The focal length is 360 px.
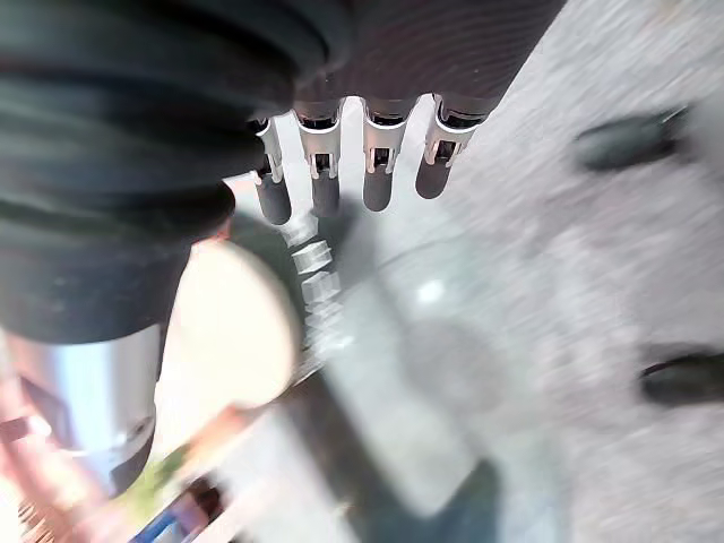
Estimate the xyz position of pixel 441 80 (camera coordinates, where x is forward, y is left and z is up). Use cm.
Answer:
(8.1, -2.2, 4.7)

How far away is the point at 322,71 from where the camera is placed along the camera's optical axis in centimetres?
6.7

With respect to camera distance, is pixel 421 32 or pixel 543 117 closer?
pixel 421 32

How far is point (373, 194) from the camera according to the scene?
0.17 meters

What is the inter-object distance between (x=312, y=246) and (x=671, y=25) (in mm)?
550

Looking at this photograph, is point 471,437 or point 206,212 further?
point 471,437

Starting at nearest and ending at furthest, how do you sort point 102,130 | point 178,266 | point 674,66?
point 102,130, point 178,266, point 674,66

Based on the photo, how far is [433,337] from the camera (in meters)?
0.70

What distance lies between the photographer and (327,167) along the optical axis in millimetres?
153

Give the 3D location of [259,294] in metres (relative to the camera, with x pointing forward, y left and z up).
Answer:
(0.338, 0.080, -0.005)

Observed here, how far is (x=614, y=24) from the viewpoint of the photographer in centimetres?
47.4

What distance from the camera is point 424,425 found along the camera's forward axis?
76.5 centimetres

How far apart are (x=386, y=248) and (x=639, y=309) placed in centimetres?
41.0

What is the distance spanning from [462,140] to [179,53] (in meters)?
0.12

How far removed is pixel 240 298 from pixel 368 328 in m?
0.44

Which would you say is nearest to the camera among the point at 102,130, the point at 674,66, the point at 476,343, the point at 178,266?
the point at 102,130

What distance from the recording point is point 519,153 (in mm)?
557

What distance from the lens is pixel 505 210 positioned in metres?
0.58

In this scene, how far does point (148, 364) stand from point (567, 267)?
0.63 m

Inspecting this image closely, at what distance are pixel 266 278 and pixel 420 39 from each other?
11.11 inches

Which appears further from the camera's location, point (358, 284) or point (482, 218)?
point (358, 284)

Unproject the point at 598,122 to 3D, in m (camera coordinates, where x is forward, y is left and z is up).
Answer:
(0.505, -0.358, 0.234)

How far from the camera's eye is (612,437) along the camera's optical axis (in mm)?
602
